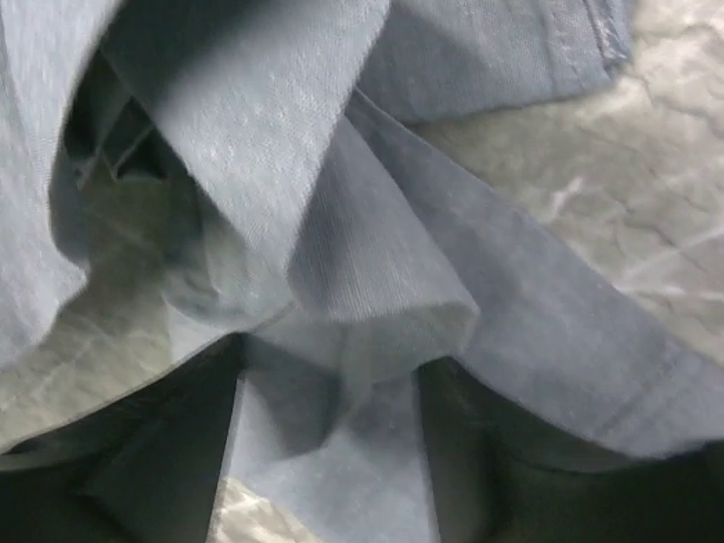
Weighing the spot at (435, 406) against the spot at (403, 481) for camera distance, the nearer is the spot at (435, 406).
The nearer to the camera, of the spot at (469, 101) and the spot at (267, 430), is the spot at (469, 101).
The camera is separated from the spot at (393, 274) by 102 millimetres.
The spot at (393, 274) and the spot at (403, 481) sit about 94 millimetres from each other.
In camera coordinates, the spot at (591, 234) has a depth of 133 millimetres.
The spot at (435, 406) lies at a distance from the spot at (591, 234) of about 59 millimetres.
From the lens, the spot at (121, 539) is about 69 millimetres away.
